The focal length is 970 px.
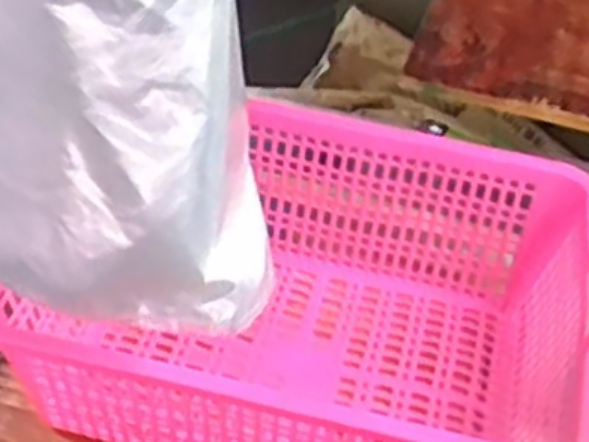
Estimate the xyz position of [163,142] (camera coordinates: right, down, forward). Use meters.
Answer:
(-0.066, -0.040, 0.492)

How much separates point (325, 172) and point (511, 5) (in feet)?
0.946

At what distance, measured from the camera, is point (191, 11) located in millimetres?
465

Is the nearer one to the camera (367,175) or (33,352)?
(33,352)

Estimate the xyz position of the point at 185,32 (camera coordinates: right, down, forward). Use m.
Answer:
(-0.052, -0.090, 0.470)

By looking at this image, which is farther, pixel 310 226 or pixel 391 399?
pixel 310 226

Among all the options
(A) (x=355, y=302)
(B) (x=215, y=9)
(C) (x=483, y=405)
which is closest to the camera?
(B) (x=215, y=9)

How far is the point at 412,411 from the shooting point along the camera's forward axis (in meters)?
0.917

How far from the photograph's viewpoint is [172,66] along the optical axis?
0.478 meters

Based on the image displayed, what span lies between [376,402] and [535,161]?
271 mm

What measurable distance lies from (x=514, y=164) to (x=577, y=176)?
5.9 centimetres

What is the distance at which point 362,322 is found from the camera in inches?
39.61

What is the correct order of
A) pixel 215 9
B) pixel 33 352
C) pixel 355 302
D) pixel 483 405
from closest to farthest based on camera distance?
pixel 215 9 → pixel 33 352 → pixel 483 405 → pixel 355 302

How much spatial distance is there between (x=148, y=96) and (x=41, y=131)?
79 millimetres

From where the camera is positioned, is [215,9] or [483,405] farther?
[483,405]

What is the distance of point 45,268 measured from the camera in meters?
0.552

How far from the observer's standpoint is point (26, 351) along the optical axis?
2.430 ft

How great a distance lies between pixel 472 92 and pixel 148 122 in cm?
52.5

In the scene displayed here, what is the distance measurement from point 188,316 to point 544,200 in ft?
1.664

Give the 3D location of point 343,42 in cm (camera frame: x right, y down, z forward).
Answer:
(7.6, -27.9, 154.5)

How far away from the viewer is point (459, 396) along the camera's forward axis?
3.049 feet

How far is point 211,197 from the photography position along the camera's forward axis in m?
0.514

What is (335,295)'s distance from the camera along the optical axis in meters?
1.034
